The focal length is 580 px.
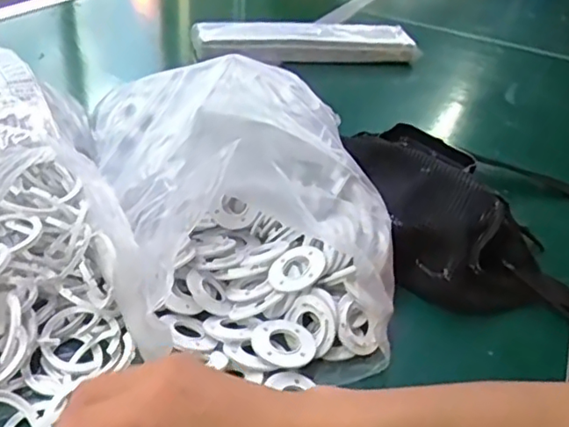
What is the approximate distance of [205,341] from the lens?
41.0 centimetres

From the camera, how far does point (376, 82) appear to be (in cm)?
104.7

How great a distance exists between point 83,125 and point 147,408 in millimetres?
383

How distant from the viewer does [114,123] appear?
54.4 centimetres

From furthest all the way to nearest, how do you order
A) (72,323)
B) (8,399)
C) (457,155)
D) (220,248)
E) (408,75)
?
(408,75), (457,155), (220,248), (72,323), (8,399)

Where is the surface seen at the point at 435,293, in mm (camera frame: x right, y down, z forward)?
(127, 68, 489)

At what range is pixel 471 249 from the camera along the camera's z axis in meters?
0.487

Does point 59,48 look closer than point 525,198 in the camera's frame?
No

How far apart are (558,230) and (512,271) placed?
29.7cm

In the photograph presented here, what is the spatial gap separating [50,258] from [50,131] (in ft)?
0.307

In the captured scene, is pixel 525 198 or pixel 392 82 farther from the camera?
pixel 392 82

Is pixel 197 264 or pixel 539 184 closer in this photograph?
pixel 197 264

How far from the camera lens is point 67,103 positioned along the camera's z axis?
59.2cm

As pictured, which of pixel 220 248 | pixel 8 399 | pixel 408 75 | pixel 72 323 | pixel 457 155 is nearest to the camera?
pixel 8 399

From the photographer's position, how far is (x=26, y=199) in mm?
432

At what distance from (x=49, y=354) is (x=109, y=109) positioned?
0.915 feet

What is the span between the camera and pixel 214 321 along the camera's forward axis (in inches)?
16.87

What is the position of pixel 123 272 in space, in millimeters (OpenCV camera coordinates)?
(-106, 39, 383)

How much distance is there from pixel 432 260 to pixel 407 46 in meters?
0.632

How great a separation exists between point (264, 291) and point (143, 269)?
0.102 meters

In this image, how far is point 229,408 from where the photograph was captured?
0.286m

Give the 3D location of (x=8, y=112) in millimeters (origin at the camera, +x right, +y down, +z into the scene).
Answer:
(-198, -73, 418)

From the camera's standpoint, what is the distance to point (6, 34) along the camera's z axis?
1.071 metres
